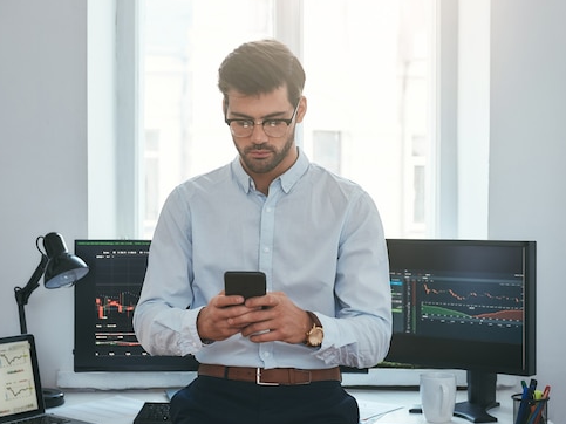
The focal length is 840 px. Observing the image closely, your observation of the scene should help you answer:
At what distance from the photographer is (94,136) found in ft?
8.64

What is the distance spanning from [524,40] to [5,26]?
1.58m

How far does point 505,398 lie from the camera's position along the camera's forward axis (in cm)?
248

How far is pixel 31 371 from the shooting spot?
89.2 inches

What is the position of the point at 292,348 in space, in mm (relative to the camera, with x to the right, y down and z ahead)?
(19, 284, 1751)

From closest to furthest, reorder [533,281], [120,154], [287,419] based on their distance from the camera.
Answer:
[287,419], [533,281], [120,154]

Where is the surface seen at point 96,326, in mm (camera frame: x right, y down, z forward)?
(-521, 319, 2350)

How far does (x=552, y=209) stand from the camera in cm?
257

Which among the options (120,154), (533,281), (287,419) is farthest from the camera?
(120,154)

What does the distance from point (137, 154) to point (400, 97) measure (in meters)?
0.91

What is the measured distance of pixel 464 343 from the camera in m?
2.26

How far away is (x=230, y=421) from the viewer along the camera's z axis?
5.52 ft

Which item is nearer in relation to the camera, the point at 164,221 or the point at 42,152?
the point at 164,221

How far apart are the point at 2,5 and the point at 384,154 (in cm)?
131

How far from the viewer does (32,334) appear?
2450 millimetres

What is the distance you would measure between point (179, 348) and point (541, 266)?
1350 millimetres

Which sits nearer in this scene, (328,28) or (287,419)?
(287,419)

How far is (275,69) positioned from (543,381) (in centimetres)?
143

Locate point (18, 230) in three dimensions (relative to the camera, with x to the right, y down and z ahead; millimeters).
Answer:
(-806, 55, 2557)

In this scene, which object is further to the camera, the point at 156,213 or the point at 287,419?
the point at 156,213

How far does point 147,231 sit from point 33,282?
0.56 metres

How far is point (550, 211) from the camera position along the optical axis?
2574 millimetres

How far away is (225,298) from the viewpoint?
1561 millimetres
